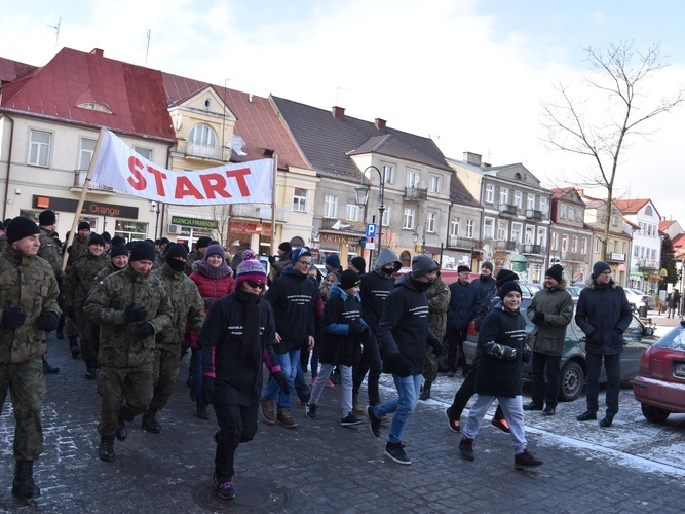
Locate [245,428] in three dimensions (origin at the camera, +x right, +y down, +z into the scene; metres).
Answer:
(-0.73, 1.29, 4.68)

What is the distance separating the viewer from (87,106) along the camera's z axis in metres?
31.6

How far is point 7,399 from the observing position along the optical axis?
7083 mm

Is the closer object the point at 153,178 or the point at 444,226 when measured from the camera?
the point at 153,178

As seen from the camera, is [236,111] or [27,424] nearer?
[27,424]

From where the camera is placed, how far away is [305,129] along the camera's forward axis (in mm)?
42572

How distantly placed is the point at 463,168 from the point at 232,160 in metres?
24.3

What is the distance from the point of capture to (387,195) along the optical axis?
4378cm

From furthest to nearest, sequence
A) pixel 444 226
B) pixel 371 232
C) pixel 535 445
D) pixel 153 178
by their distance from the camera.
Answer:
pixel 444 226 > pixel 371 232 > pixel 153 178 > pixel 535 445

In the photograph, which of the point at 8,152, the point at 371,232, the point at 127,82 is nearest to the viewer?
the point at 371,232

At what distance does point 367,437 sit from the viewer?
6.60 metres

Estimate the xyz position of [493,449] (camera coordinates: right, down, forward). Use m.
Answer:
(1.57, 2.00, 6.46)

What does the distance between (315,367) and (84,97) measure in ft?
88.8

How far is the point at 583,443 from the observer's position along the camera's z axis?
6876mm

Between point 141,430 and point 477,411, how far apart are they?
131 inches

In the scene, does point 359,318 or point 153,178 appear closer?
point 359,318

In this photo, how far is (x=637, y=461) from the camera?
20.7 ft

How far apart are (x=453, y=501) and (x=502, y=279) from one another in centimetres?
344

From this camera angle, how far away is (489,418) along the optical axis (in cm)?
789

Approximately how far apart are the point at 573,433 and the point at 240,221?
3025cm

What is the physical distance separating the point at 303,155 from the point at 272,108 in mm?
5123

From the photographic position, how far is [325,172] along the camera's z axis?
40.1 metres

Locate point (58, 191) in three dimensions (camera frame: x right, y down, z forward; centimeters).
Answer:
(-1384, -317, 3014)
